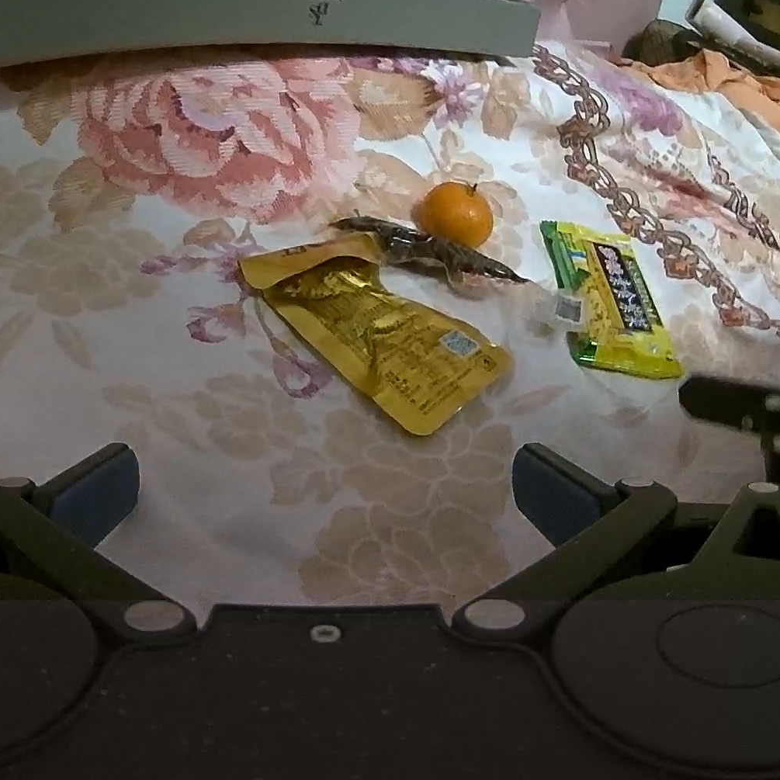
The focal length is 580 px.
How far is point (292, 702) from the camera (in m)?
0.047
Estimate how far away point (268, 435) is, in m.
0.183
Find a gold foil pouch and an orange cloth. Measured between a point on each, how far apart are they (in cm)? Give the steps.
Gold foil pouch: pixel (411, 357), depth ≈ 21.1 cm
Orange cloth: pixel (769, 98), depth ≈ 64.5 cm
Gap in the image plane ≈ 72.6 cm
Depth gap = 64.5 − 21.1 = 43.4 cm
Distance = √(gap in the image plane² + depth gap²) = √(72.6² + 43.4²) = 84.6 cm
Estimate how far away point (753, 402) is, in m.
0.159
